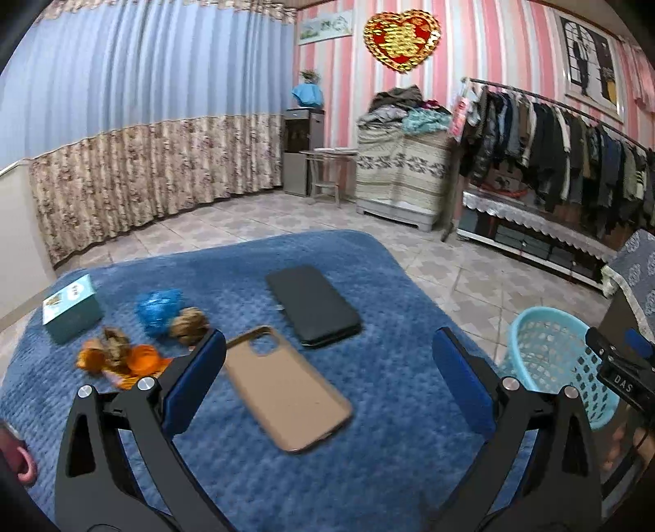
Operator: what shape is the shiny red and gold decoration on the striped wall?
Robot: it's shaped like a heart.
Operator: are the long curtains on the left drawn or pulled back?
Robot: drawn closed
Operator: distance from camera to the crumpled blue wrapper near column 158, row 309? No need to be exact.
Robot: ~24 centimeters
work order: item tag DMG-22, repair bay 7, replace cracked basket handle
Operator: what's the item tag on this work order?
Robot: DMG-22
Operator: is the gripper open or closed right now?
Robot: open
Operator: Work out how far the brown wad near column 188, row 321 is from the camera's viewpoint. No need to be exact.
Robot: ~24 centimeters
